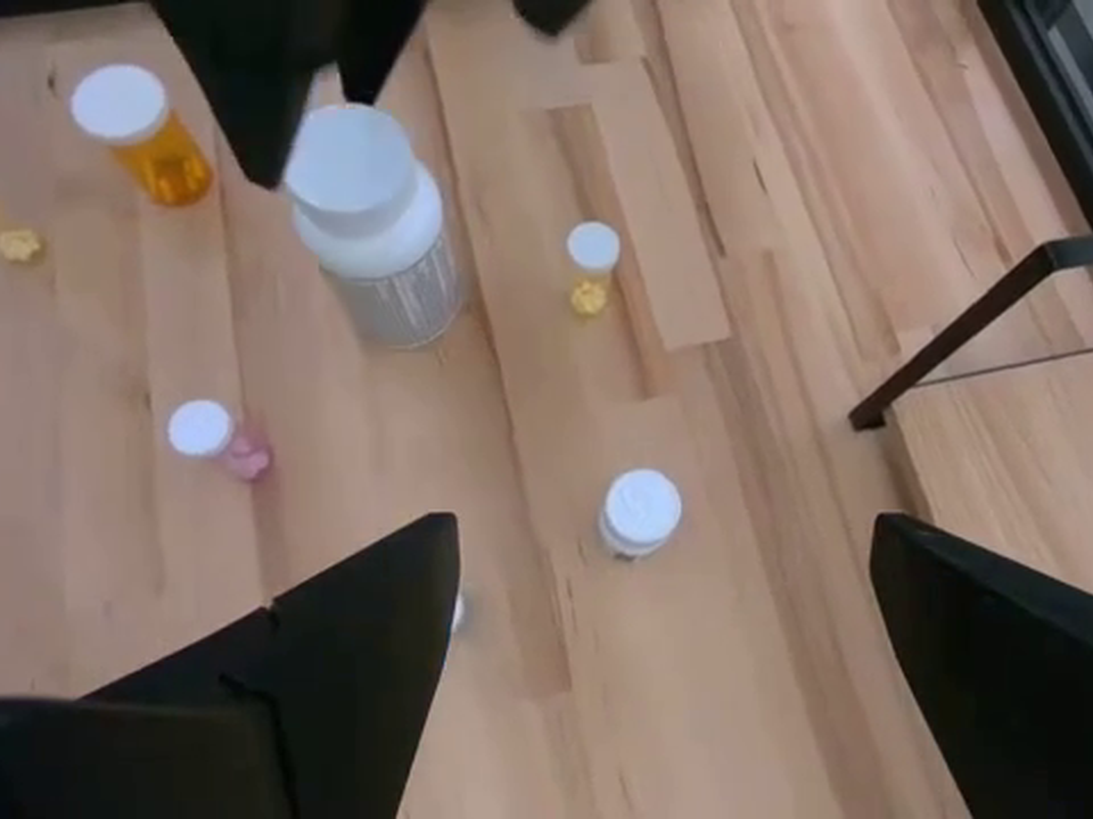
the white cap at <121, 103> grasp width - 5 cm
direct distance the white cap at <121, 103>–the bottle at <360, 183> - 18 cm
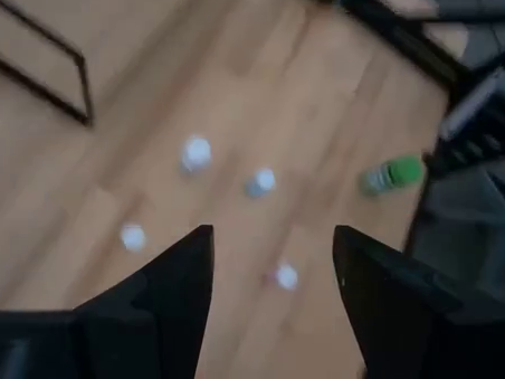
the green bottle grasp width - 4 cm
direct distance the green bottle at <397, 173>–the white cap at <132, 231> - 38 cm
